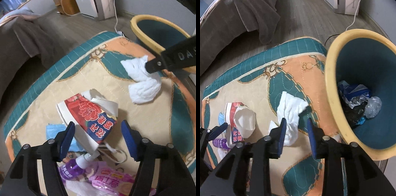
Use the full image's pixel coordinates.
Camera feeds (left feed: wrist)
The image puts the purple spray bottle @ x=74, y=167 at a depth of 11.2 cm.
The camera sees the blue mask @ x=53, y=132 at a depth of 13.1 cm.
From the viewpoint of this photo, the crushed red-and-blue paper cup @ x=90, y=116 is 13.0 cm away.
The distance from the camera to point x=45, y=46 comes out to 49.5 cm.
